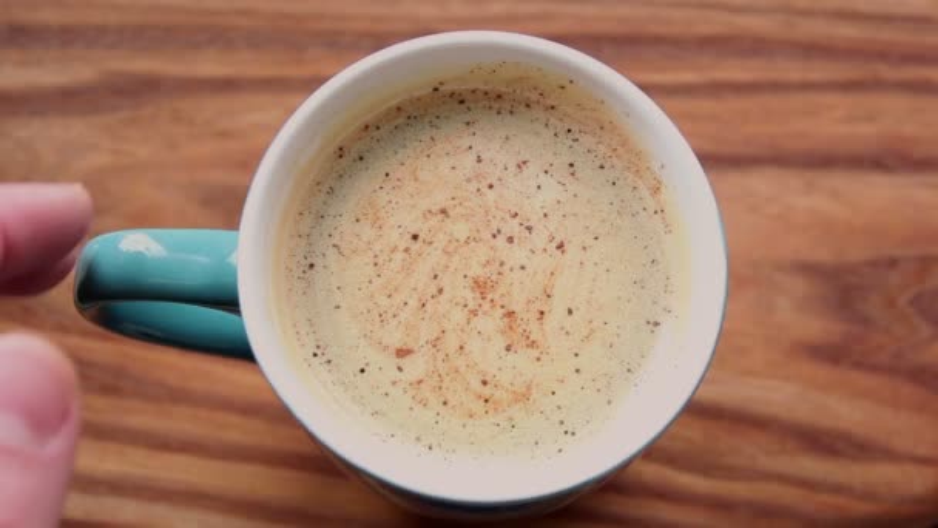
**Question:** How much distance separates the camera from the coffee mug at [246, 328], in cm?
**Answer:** about 27.6 cm

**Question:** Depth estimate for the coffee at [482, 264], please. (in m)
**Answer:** about 0.298 m

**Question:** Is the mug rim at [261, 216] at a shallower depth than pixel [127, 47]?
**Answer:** yes

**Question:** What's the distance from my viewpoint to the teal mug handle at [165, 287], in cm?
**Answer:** about 28.2 cm

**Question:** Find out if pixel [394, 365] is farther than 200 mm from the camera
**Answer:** yes

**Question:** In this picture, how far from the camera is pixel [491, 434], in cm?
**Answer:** about 29.0 cm

